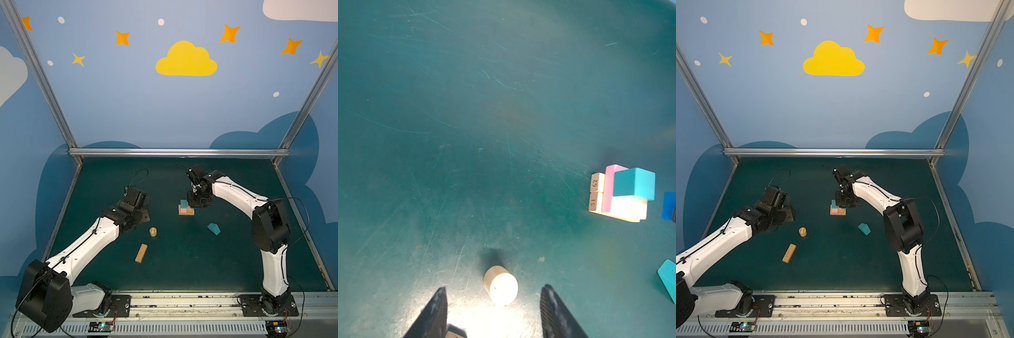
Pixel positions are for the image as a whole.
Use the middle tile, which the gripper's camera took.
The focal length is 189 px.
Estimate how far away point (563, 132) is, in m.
0.262
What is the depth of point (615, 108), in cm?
29.0
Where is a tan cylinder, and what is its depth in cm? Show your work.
Location: (500, 285)
Edge pixels: (487, 292), (515, 278)
Apparent size = sqrt((515 - 487)^2 + (292 - 278)^2) = 31 px
Actual size: about 3.1 cm
Distance from the camera = focal length * actual size / apparent size = 189 * 3.1 / 31 = 18.9 cm
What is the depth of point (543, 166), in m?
0.249
